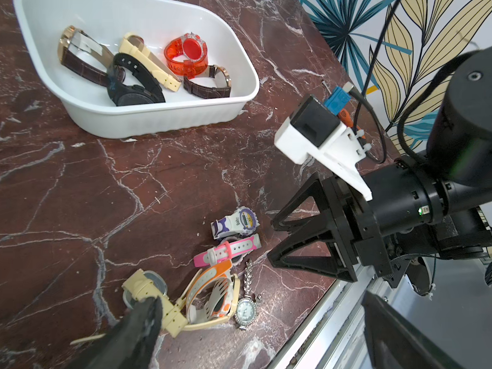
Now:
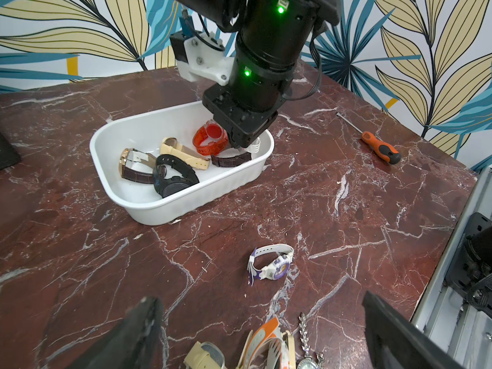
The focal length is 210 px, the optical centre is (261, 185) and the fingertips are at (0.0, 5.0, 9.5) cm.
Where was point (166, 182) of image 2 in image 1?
[124, 89]
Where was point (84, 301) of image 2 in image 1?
out of view
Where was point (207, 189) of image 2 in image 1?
[175, 113]
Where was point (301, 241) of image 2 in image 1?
[262, 195]
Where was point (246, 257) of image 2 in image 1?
[205, 198]
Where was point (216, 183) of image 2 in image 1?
[186, 110]
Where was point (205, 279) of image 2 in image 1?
[157, 210]
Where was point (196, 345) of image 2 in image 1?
[138, 272]
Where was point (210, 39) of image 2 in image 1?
out of view
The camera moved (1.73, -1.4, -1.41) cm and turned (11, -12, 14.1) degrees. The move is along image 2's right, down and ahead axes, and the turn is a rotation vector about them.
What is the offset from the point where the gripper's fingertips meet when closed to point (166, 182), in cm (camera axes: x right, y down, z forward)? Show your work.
Match in image 1: (124, 89)
Lens distortion: small, but non-square pixels can throw off triangulation
Estimated depth ≈ 28.4 cm
Right of the camera = (x − centre x) × depth / focal length = (166 − 261) × 28.4 / 210 = -12.8 cm
Down from the camera = (y − centre y) × depth / focal length = (182 − 185) × 28.4 / 210 = -0.4 cm
From the fingertips = (right, down, depth) − fingertips = (-12.8, -0.4, 28.4) − (0.0, 5.0, 9.5) = (-12.8, -5.4, 18.9) cm
Between the fingers? no
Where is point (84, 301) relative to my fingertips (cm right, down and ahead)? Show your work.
Match in image 1: out of view, so can't triangulate
Estimated depth ≈ 23.0 cm
Right of the camera ≈ -19.6 cm
Down from the camera ≈ 11.9 cm
From the fingertips = (right, down, depth) − fingertips = (-19.6, 11.9, 23.0) − (0.0, 5.0, 9.5) = (-19.6, 6.9, 13.5) cm
Between the fingers? no
